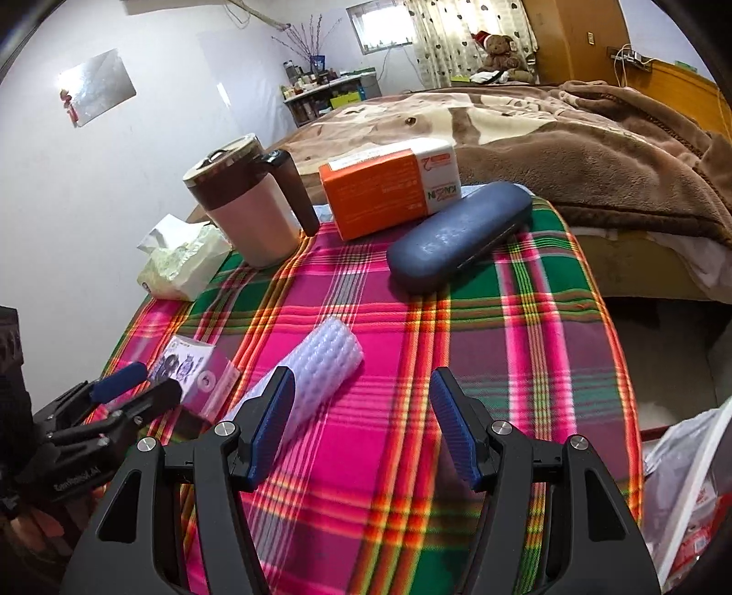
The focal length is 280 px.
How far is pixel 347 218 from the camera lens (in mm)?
247

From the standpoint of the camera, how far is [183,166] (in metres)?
1.194

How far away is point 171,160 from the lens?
1110 mm

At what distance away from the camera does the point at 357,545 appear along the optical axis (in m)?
0.103

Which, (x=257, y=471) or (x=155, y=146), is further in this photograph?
(x=155, y=146)

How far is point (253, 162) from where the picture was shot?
219 mm

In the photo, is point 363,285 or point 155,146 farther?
point 155,146

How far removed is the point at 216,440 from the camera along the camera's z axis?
6.9cm

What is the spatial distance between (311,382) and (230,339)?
0.122 m

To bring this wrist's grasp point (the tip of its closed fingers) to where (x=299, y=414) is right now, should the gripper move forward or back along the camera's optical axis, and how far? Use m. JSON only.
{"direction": "forward", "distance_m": 0.022}

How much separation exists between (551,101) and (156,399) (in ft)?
5.013

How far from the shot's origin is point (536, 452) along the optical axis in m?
0.065

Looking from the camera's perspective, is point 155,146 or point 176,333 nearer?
point 176,333

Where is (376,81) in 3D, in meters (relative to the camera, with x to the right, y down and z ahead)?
(0.157, -1.925, 1.891)

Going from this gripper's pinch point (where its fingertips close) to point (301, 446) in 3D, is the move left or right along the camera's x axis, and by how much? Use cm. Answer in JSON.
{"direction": "left", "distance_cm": 3.5}

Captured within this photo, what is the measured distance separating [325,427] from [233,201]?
20.6 centimetres

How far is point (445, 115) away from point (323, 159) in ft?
1.258

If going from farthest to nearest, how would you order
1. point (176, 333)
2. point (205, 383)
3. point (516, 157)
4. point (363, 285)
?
1. point (516, 157)
2. point (176, 333)
3. point (363, 285)
4. point (205, 383)

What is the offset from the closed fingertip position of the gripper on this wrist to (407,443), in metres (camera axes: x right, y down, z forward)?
(0.025, 0.038, 0.005)

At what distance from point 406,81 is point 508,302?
258.7cm

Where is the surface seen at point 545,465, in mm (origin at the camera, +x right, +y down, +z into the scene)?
(56, 48, 60)

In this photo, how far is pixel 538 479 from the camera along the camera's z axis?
0.061 meters

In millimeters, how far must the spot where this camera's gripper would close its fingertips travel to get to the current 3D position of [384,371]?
43

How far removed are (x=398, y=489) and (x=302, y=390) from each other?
2.99 inches

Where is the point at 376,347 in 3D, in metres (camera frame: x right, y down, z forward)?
(0.012, 0.029, 0.184)

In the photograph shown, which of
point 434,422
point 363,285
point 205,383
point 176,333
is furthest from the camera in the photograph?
point 176,333

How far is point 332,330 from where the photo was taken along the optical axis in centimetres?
16.7
